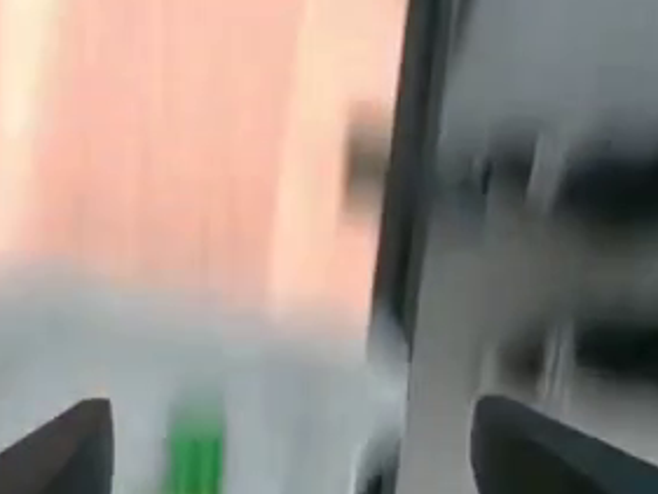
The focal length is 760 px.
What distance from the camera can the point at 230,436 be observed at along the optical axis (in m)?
0.286

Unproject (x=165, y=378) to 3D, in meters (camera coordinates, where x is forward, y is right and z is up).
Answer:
(0.279, -0.062, -0.050)

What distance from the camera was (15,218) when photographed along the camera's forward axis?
26.4 cm

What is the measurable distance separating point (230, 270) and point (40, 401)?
8.6 centimetres

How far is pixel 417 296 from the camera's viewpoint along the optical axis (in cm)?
31.8

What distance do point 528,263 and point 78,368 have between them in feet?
0.633

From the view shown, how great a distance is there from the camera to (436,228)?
1.059 feet

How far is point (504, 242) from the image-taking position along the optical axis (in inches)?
13.16

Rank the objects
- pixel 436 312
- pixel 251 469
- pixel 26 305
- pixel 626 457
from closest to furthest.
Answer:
pixel 626 457 → pixel 26 305 → pixel 251 469 → pixel 436 312

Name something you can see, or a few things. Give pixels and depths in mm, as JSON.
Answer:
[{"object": "pale grey-blue bin", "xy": [293, 403], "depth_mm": 296}]

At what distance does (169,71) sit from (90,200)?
58 mm

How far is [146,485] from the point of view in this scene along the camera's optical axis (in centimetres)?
27.5

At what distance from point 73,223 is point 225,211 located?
5.8 centimetres

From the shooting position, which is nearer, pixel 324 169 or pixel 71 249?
pixel 71 249

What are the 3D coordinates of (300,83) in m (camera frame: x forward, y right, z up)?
(0.305, -0.012, 0.064)

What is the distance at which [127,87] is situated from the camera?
281 millimetres

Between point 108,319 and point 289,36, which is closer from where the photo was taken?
point 108,319

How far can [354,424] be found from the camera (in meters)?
0.305
